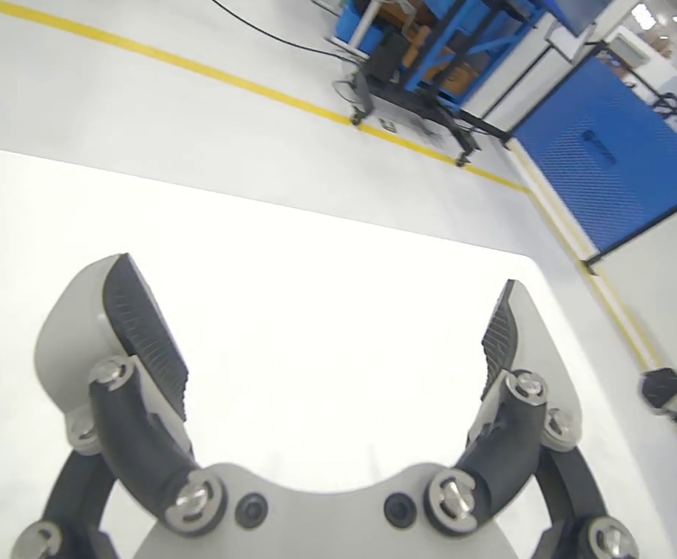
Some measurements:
In the actual world, pixel (x=355, y=395) is how far from pixel (x=127, y=75), in metres? Leave out the unit.
1.61
Estimate depth: pixel (x=19, y=475). [metres] Leave out the unit.
0.21
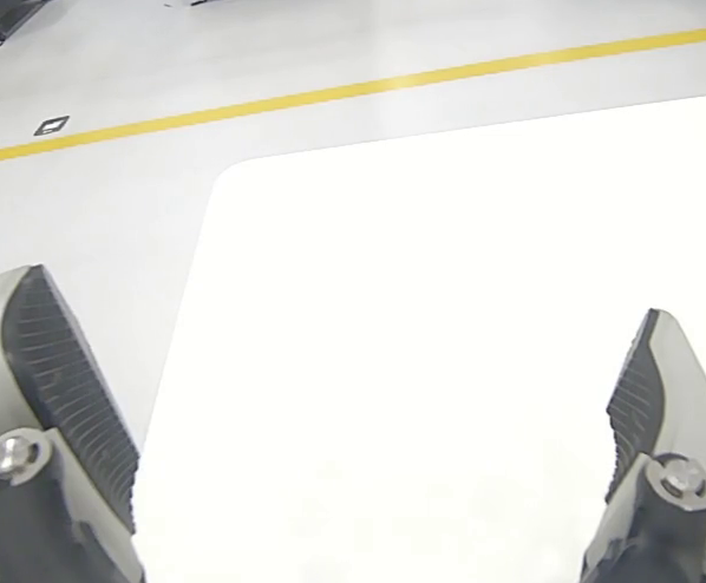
In the actual world, pixel (x=665, y=236) is how far from pixel (x=440, y=208), in metres? Leave out the unit.
0.14
Estimate depth: pixel (x=200, y=417). [metres] Leave out the unit.
0.31
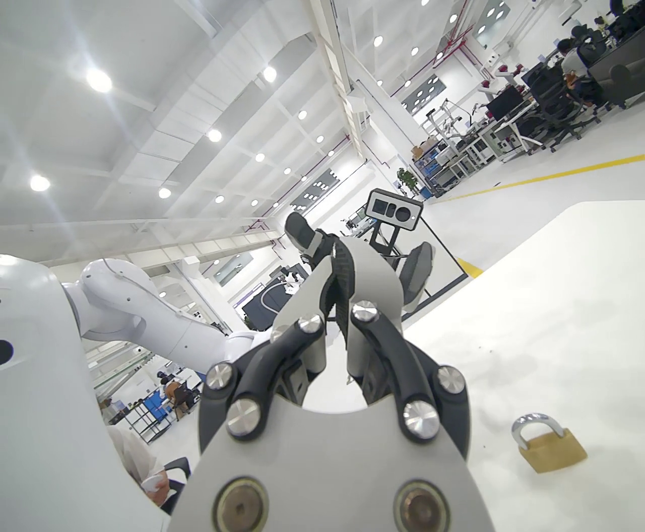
In the actual world, pixel (x=325, y=190) is how far from pixel (x=215, y=372), in metres? Leave out the unit.
6.59
Estimate depth: pixel (x=215, y=372). [metres] Leave out the unit.
0.07
